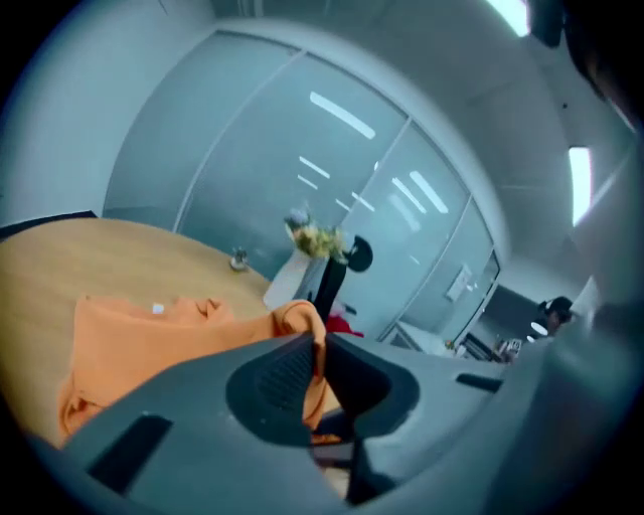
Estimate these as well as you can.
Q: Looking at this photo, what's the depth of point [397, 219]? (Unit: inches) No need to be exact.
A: ~46 inches
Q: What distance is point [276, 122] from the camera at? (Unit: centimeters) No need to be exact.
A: ~83 centimeters
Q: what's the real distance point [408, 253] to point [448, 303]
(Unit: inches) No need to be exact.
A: ~43 inches
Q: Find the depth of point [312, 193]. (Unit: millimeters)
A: ~1007 millimeters
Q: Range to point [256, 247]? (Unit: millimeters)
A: ~1046 millimeters
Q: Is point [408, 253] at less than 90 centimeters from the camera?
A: No
